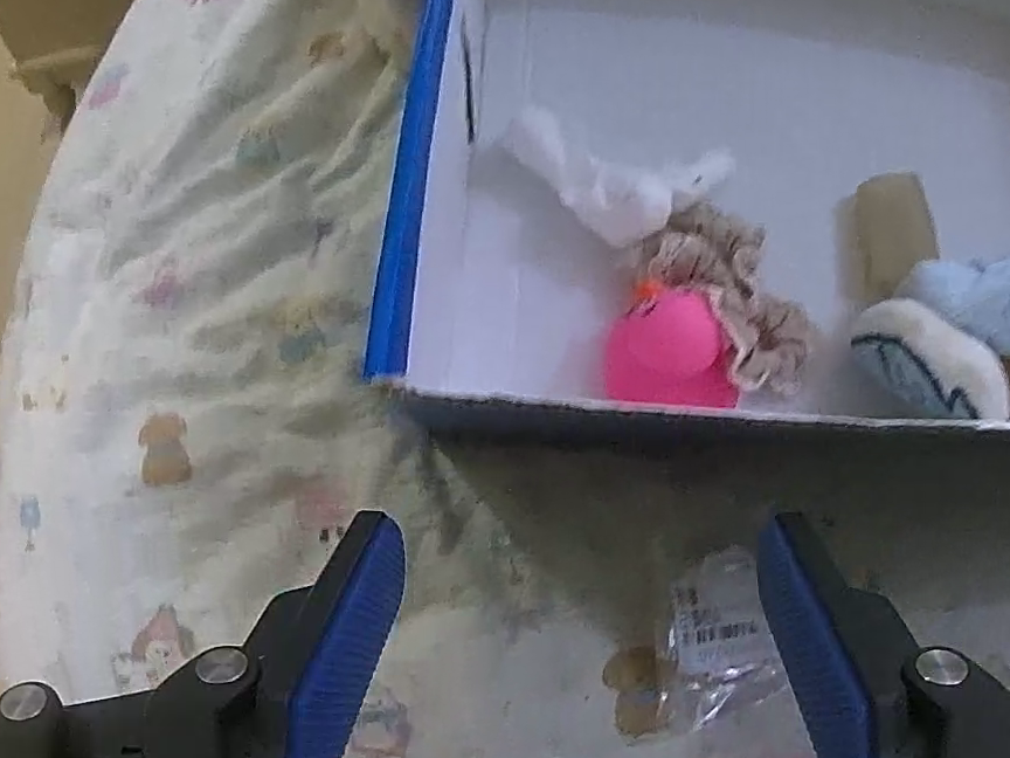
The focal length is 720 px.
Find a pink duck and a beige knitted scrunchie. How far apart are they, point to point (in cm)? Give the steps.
Pink duck: pixel (663, 350), depth ≈ 21.6 cm
Beige knitted scrunchie: pixel (724, 268), depth ≈ 23.8 cm
Gap in the image plane ≈ 3.6 cm
Depth gap = 23.8 − 21.6 = 2.2 cm
Distance = √(gap in the image plane² + depth gap²) = √(3.6² + 2.2²) = 4.2 cm
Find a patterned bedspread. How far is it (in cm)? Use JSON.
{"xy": [214, 287], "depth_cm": 24.6}
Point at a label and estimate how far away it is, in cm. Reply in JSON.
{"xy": [717, 639], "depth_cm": 19.6}
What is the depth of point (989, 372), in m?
0.20
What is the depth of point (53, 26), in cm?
70.7
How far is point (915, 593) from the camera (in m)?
0.22
